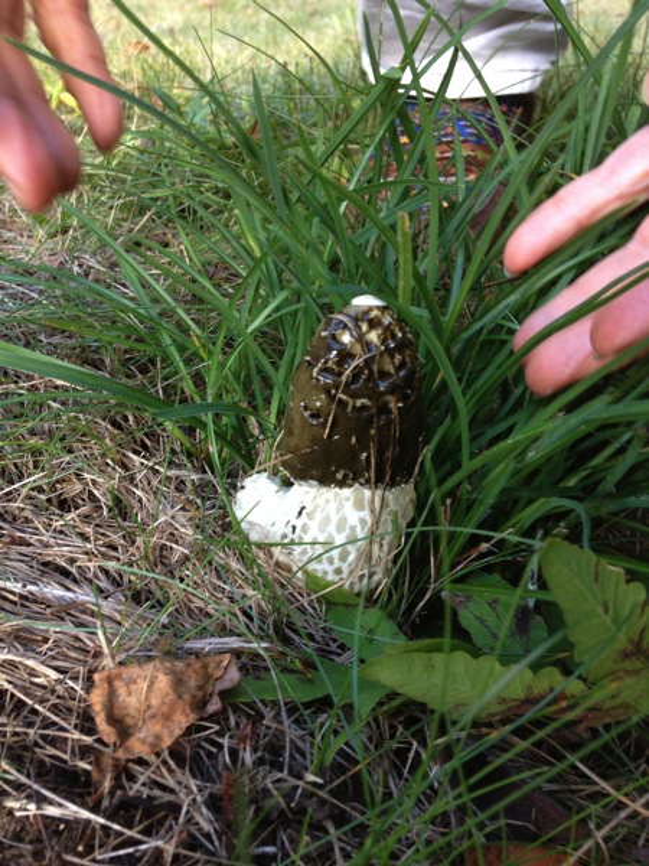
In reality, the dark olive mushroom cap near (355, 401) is 4.3 centimetres wide.
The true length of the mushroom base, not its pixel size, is 6.0 centimetres.
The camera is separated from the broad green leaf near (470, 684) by 38.0 centimetres.
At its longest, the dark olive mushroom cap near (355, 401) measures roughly 6.2 centimetres.
